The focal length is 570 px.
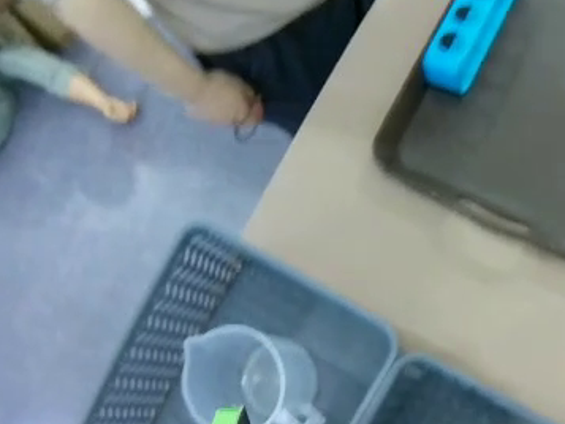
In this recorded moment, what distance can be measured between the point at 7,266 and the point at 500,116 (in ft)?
6.272

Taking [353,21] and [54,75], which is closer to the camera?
[353,21]

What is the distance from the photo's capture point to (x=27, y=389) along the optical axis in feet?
5.887

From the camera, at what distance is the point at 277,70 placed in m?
0.841

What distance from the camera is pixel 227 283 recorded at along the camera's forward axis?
2.009ft

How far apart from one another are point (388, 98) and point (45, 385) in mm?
1634

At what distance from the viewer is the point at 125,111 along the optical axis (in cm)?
187.7

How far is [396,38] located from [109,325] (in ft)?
4.607

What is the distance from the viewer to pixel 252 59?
816 millimetres

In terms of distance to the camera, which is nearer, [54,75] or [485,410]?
[485,410]

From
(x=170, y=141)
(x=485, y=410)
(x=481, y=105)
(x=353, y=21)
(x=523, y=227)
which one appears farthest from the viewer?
(x=170, y=141)

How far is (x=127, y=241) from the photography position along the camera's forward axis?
5.909ft

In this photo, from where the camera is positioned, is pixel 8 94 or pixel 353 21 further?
pixel 8 94

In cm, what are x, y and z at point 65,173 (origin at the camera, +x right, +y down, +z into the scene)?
(-78.6, -14.5, 198.3)

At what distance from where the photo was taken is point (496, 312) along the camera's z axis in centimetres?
52.3

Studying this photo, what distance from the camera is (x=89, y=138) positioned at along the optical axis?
198.7 cm

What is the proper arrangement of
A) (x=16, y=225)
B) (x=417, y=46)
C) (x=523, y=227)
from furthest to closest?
(x=16, y=225), (x=417, y=46), (x=523, y=227)

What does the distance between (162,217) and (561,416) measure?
1463 millimetres

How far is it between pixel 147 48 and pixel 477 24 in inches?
15.60

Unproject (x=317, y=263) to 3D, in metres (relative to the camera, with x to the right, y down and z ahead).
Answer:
(0.036, 0.054, 0.599)

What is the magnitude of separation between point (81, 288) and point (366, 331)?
1.475 m

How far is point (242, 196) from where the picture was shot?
1.699m

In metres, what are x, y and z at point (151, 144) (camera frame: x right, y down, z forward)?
(-0.439, -0.224, 1.876)
